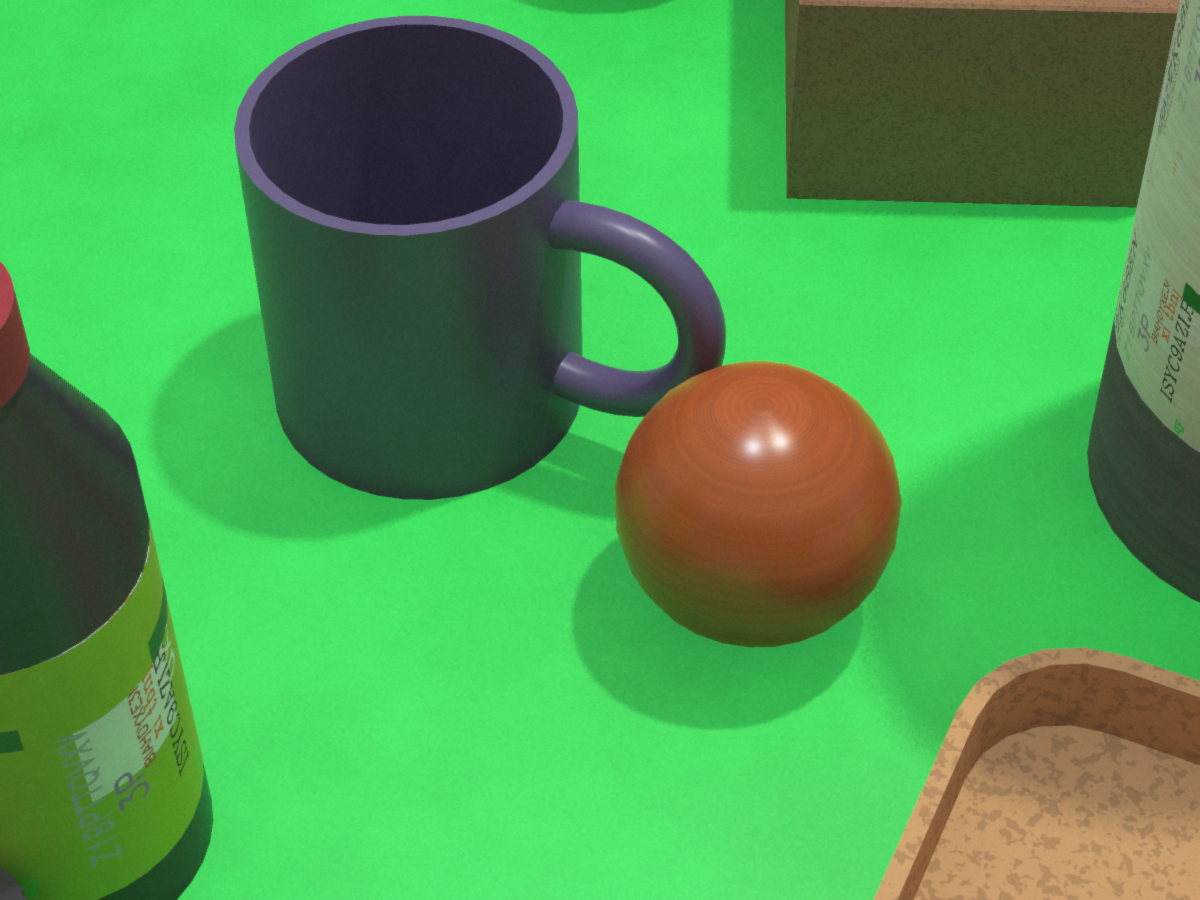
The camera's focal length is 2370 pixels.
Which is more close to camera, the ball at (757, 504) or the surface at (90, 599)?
surface at (90, 599)
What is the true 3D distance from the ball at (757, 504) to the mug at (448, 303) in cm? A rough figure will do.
8
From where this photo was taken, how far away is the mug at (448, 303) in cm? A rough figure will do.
47
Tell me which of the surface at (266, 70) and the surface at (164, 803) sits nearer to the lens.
surface at (164, 803)
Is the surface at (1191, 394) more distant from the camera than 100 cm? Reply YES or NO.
NO
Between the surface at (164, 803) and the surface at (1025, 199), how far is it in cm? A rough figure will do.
26
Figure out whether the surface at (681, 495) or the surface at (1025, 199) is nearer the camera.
surface at (681, 495)
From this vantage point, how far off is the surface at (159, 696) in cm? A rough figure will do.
41
